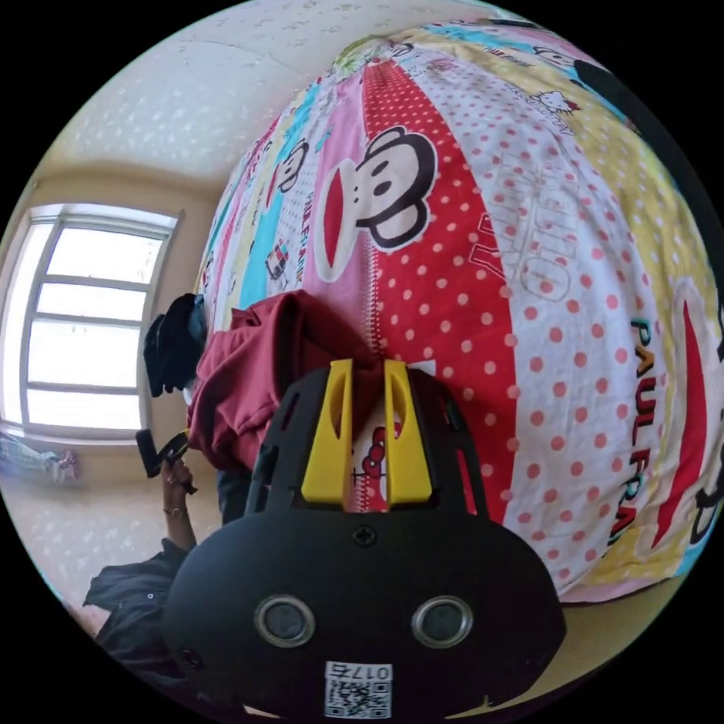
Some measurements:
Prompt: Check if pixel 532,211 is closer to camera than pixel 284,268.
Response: yep

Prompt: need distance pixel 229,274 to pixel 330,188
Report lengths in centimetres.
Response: about 40.4 cm

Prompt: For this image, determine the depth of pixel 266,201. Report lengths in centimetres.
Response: about 41.3 cm

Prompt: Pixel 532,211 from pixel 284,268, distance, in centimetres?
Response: about 31.2 cm

